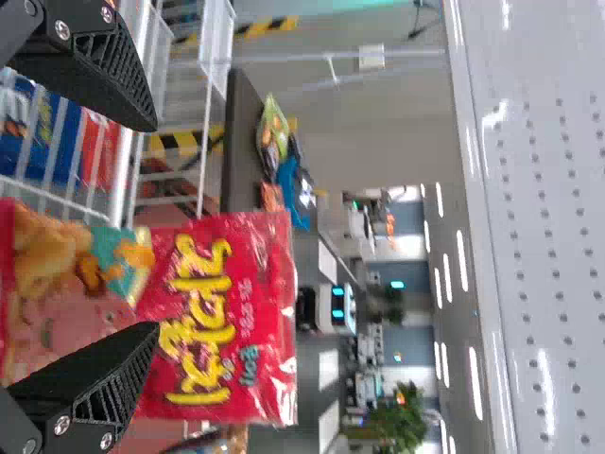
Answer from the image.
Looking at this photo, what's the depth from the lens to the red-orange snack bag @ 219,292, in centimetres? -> 28.2 cm.
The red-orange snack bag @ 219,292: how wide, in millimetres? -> 124 mm.
